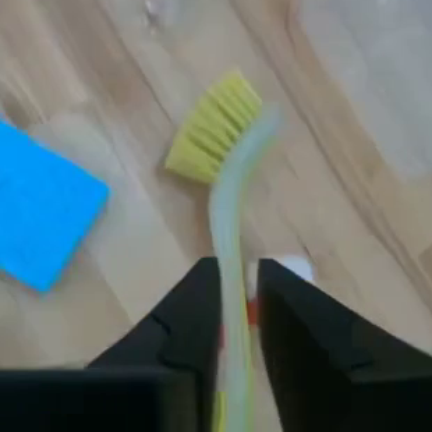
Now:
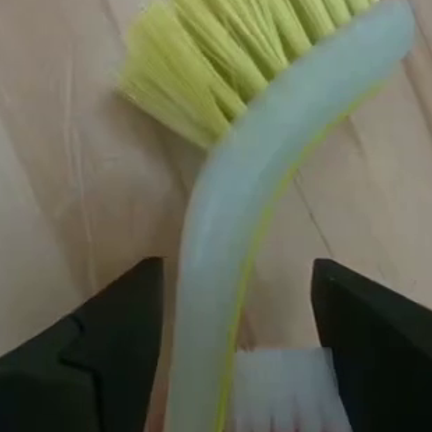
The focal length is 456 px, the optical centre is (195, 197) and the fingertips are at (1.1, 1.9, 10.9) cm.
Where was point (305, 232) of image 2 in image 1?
[275, 214]
